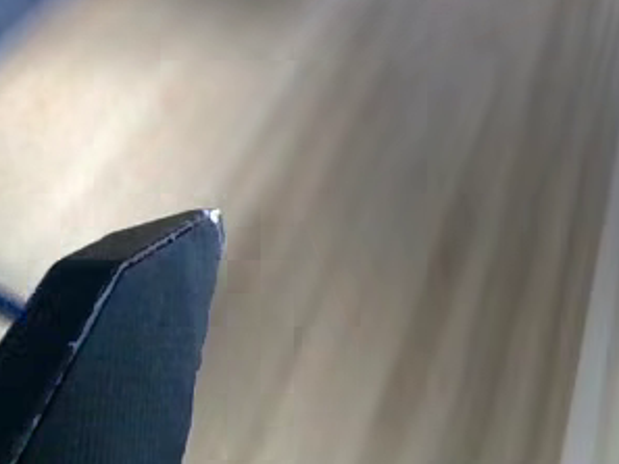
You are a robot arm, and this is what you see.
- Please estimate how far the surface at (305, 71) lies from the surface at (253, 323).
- 0.119 metres
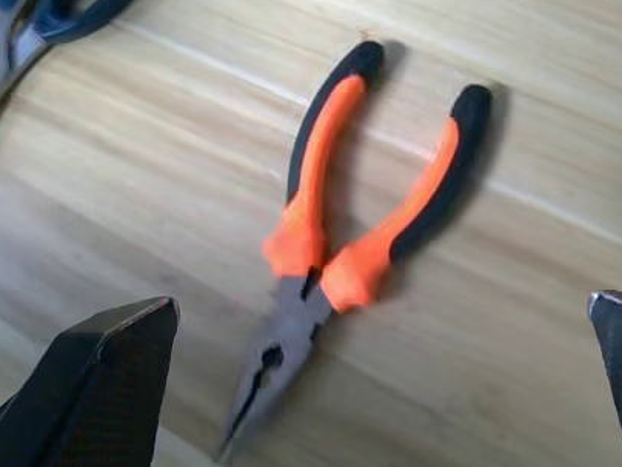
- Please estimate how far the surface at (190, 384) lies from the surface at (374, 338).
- 0.074 metres
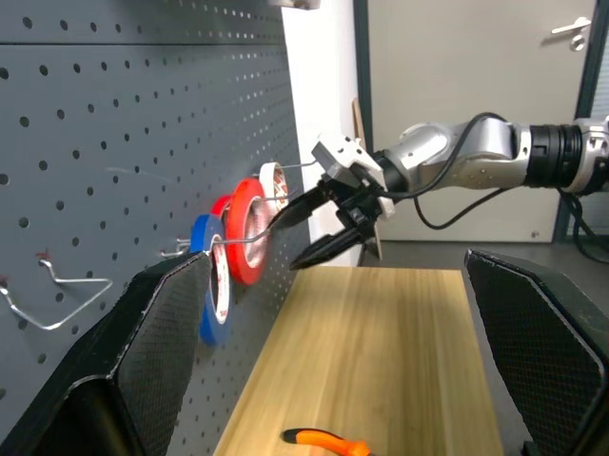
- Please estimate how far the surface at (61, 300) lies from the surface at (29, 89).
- 0.121 metres
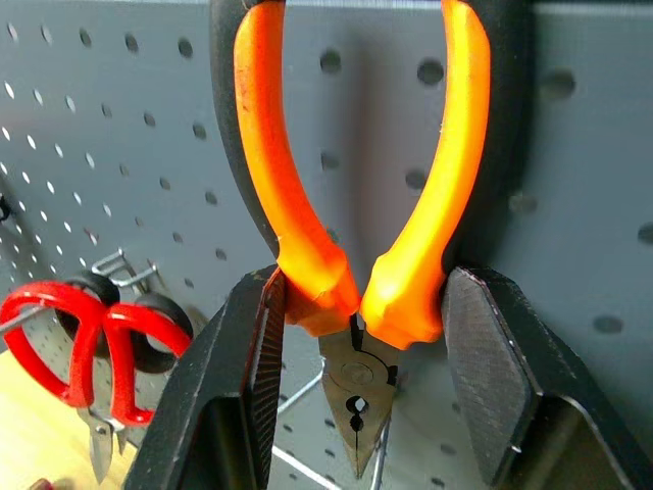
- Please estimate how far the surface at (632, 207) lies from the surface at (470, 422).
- 0.056 metres
